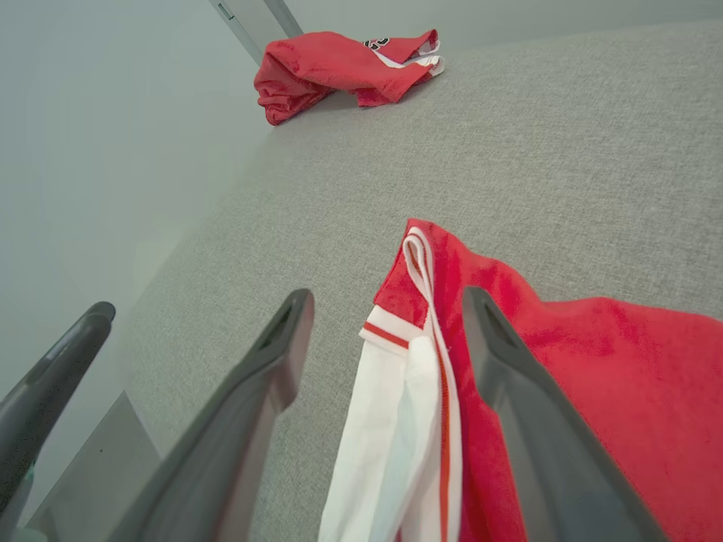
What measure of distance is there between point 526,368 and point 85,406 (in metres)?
1.085

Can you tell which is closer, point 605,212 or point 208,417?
point 208,417

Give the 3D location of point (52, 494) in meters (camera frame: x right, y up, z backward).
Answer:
(-0.734, -0.531, -0.869)

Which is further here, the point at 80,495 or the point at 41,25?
the point at 80,495

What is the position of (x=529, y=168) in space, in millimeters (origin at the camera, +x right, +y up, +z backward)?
(108, 66, -235)

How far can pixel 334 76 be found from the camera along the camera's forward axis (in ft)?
1.257

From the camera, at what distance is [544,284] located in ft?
0.620

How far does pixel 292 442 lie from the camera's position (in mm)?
233

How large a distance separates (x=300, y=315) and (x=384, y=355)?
0.092 meters

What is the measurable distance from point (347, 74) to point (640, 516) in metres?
0.407

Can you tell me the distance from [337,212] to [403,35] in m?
0.616

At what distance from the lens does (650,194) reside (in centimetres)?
18.5

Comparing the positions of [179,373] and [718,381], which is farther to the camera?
[179,373]

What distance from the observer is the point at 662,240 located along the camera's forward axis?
0.556ft

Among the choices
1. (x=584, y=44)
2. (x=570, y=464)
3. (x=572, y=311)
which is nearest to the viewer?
(x=570, y=464)

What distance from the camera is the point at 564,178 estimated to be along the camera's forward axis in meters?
0.217

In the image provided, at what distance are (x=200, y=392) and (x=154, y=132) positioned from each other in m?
0.682

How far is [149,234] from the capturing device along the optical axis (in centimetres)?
82.8

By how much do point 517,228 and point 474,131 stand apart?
107 millimetres

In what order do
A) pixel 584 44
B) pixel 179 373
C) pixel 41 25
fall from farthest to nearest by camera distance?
pixel 41 25 → pixel 179 373 → pixel 584 44

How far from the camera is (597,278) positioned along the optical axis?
0.177 m

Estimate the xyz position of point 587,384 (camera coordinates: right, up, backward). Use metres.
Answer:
(0.086, -0.043, -0.137)

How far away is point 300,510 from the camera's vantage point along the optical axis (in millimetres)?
210
